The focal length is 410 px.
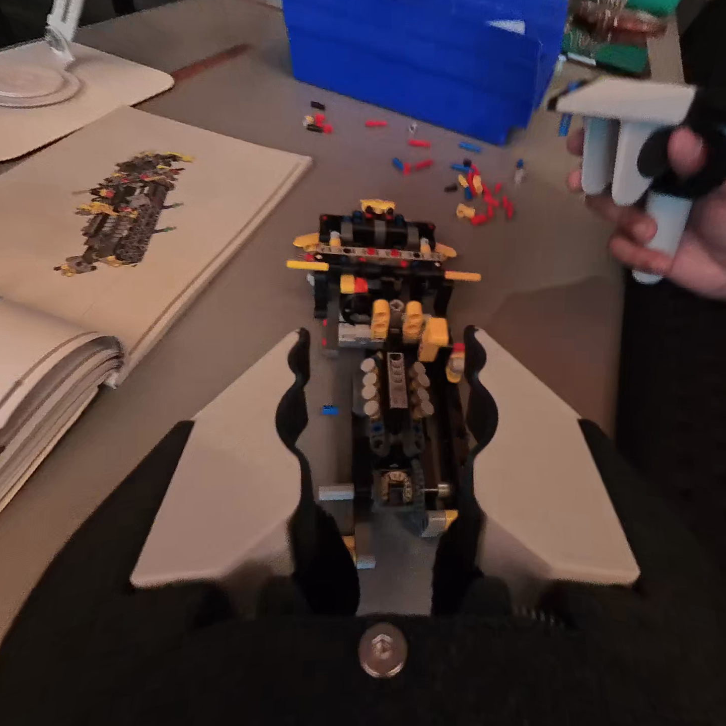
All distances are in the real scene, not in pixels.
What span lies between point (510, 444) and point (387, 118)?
0.48 metres

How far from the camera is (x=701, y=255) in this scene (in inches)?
10.59

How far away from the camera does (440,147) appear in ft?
1.42

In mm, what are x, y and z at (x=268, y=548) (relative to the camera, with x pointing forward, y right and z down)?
(67, -15, 30)

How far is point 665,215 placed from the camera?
25.2 cm

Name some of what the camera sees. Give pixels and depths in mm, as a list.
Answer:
- half-built lego chassis (390, 354): 203 mm

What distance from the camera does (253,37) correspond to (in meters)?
0.57

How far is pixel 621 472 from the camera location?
75mm

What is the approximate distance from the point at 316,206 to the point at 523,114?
0.25m

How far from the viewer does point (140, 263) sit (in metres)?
0.28

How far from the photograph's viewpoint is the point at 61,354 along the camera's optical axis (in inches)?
7.69

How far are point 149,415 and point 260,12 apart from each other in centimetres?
69.1

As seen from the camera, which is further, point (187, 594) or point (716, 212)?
point (716, 212)

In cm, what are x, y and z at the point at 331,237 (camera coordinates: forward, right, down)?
(28.4, -2.0, -8.7)

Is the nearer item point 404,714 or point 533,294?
point 404,714

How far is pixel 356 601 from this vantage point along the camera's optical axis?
0.575 ft

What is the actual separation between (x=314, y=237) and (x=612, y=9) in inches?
40.03

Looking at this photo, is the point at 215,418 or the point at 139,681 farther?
the point at 215,418
